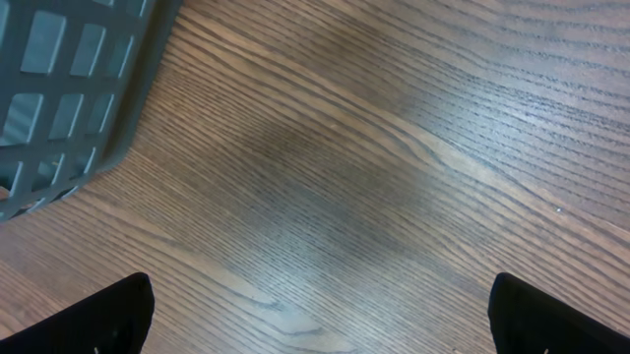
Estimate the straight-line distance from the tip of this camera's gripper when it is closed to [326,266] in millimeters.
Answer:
142

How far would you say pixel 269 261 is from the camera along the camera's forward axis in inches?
9.55

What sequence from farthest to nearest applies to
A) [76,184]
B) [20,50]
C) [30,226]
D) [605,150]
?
[30,226]
[76,184]
[605,150]
[20,50]

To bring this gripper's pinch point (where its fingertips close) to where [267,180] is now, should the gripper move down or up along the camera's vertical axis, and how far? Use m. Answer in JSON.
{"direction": "up", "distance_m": 0.032}

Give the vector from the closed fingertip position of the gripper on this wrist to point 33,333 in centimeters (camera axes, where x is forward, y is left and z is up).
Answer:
(-3.4, 5.3, 0.4)

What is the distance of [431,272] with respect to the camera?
21.8cm

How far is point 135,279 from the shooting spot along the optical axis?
8.7 cm

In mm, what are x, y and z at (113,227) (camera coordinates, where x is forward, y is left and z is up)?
(268, 172, -42)

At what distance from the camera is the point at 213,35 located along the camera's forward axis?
0.220 meters

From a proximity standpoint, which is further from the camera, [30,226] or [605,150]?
[30,226]

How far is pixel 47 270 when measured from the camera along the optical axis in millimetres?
294

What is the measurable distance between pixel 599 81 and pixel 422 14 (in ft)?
0.349

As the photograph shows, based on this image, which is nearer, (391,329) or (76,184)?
(76,184)

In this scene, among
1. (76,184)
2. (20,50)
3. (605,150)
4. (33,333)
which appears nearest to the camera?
(33,333)

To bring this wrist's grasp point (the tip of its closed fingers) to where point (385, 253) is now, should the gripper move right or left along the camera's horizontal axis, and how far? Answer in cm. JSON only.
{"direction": "right", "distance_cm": 4.9}

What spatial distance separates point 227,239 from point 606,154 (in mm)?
253

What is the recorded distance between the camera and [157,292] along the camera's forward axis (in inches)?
10.67

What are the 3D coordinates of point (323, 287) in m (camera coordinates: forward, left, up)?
(0.237, -0.005, -0.082)

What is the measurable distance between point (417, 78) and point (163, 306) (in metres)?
0.270

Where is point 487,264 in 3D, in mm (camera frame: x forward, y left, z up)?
(209, -113, -57)

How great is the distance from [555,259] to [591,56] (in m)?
0.122

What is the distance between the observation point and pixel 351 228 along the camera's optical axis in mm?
224

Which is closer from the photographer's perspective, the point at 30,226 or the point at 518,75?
the point at 518,75

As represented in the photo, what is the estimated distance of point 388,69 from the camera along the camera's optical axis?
201 mm

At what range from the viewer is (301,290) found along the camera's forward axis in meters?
0.241

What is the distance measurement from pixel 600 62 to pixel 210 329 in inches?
12.86

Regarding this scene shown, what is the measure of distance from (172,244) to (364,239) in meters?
0.155
